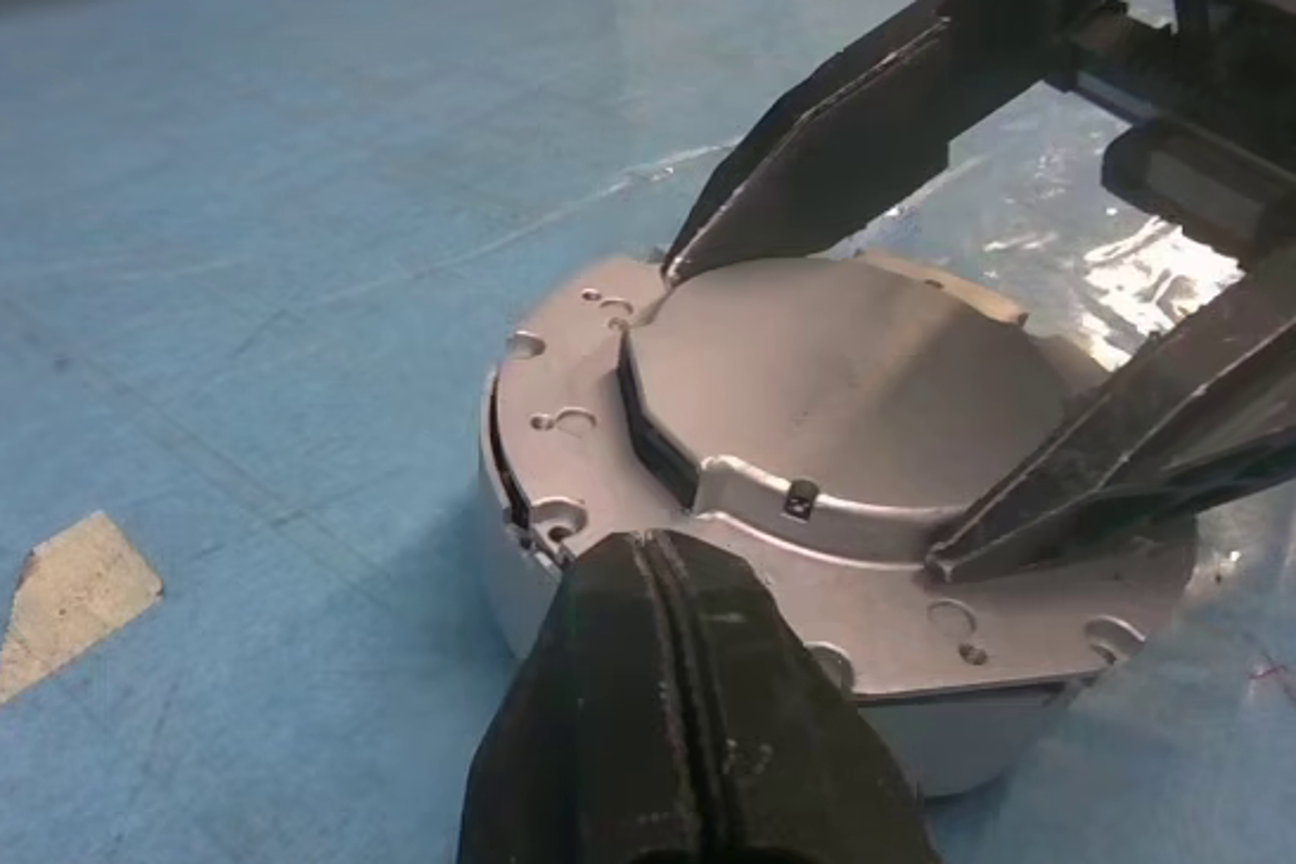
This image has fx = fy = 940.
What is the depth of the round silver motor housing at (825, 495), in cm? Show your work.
Physical size ≈ 8.5 cm
Edges: (492, 380), (1168, 614)
Size in pixels = √((1168 - 492)² + (614 - 380)²) = 715 px
Depth = focal length × physical size / size in pixels = 940 × 8.5 / 715 = 11.2 cm
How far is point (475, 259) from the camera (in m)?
0.221
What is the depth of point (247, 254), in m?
0.217
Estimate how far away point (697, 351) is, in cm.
12.5
